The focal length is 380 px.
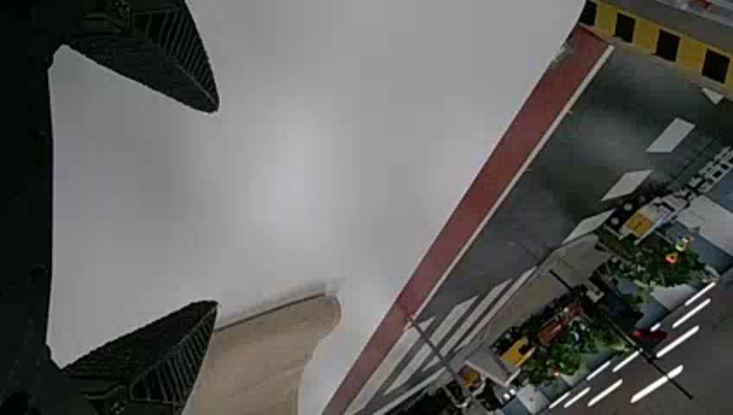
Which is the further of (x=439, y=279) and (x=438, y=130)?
(x=439, y=279)

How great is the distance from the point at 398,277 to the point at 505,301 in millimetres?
6276

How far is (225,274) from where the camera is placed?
13.70 inches

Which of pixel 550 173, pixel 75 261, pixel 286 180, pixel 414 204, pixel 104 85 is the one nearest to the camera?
pixel 104 85

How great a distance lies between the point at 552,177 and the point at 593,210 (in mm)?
2909

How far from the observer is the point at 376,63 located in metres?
0.288

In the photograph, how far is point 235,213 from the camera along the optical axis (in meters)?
0.305

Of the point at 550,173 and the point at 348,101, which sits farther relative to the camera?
the point at 550,173

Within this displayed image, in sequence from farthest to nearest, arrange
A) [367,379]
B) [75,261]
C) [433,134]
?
1. [367,379]
2. [433,134]
3. [75,261]

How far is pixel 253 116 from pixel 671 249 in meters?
9.478

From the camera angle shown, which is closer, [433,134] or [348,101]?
[348,101]

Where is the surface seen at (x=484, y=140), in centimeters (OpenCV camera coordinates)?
(15.0, -8.2, 47.3)

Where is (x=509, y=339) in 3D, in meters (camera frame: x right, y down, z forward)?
(3.191, 2.997, 8.344)

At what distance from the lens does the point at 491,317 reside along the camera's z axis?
21.324 ft

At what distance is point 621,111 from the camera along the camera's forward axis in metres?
3.419

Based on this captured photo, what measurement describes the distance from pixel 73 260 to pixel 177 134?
0.371ft

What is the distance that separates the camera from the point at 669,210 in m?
7.482

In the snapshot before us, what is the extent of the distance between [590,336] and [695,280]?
8.836ft

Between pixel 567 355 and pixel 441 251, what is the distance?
830.9cm

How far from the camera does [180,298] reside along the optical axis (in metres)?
0.334

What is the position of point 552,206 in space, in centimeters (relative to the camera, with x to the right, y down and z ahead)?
(206.9, 0.6, 415.5)

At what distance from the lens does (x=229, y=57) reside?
0.220m

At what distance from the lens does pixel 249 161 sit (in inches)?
11.01
